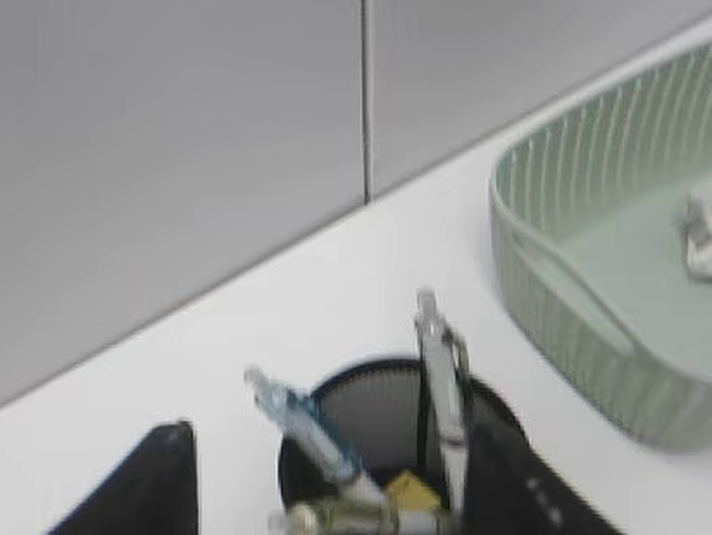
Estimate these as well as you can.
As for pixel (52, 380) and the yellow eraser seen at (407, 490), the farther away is pixel (52, 380).
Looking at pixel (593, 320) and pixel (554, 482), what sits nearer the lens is pixel (554, 482).
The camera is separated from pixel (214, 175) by 38.8 cm.
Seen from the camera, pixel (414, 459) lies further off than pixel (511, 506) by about 24.5 cm.
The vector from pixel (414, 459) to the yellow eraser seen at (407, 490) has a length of 1.3 cm.
